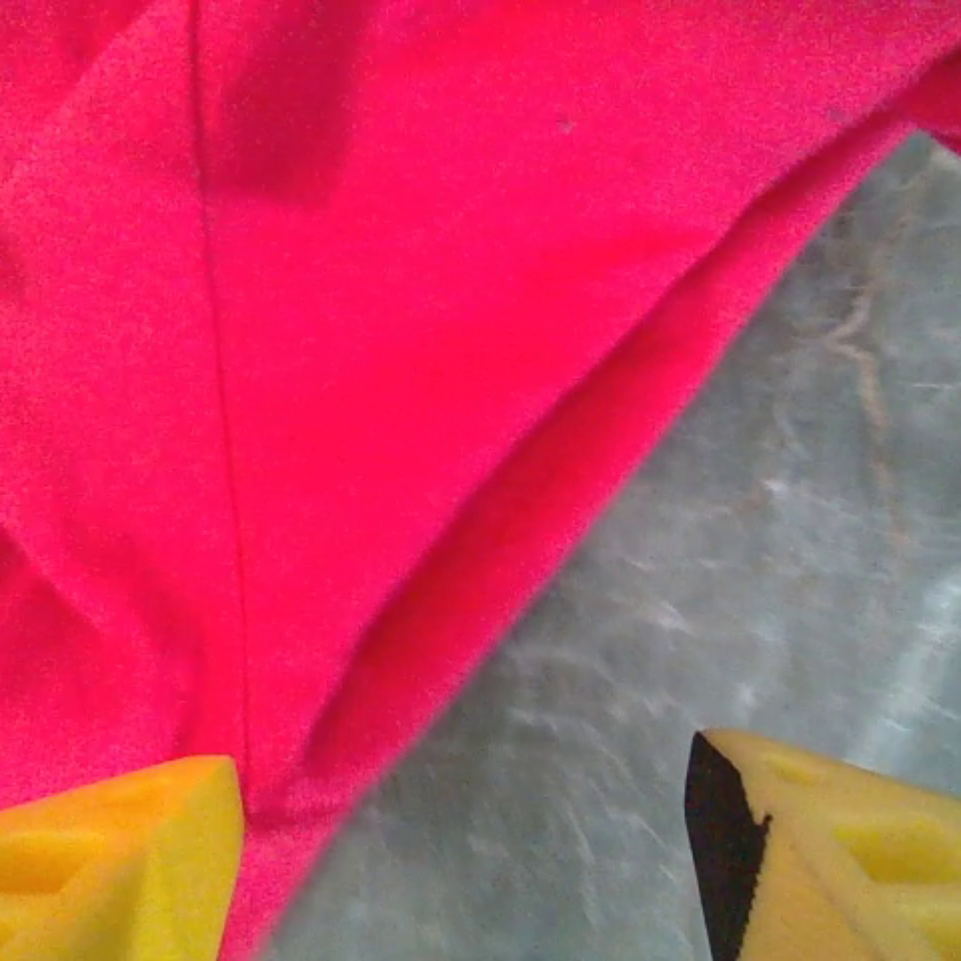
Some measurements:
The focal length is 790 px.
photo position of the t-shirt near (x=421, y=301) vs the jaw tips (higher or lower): higher
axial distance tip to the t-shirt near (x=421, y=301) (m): 0.077
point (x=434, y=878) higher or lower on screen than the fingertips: lower
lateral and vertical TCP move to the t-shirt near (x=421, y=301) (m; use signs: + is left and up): (0.008, 0.038)
